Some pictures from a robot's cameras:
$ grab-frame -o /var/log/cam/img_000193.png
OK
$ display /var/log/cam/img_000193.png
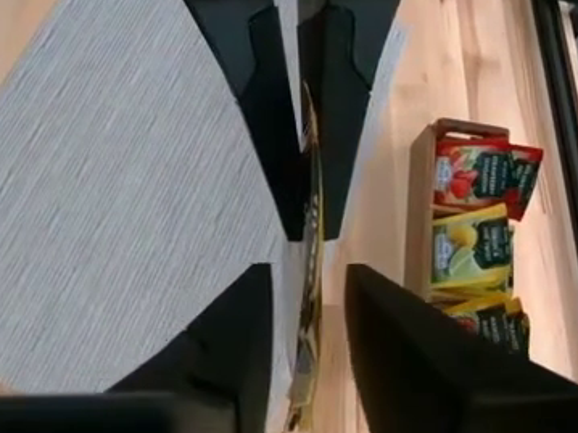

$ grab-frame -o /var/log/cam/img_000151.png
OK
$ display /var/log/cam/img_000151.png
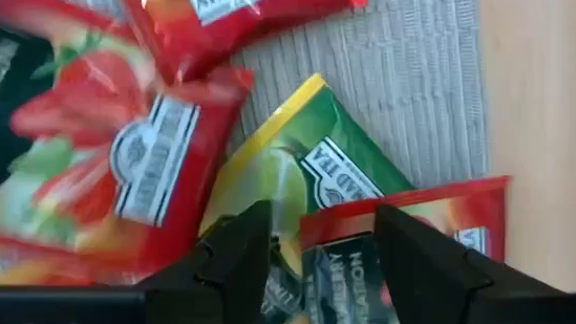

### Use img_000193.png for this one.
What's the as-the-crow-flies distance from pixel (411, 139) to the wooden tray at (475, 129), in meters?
0.074 metres

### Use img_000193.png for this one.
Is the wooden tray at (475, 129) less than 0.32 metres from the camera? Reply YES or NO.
NO

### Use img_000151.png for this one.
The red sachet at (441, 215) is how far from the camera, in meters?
0.110 metres

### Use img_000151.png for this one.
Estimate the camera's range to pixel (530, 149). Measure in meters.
0.124 metres

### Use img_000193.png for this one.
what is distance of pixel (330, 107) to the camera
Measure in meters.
0.114 metres

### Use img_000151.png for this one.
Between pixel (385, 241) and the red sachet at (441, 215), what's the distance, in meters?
0.028 metres

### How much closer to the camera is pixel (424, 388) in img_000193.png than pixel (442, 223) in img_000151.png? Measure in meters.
0.042 metres

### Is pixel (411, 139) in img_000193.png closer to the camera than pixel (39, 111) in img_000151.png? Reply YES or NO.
NO

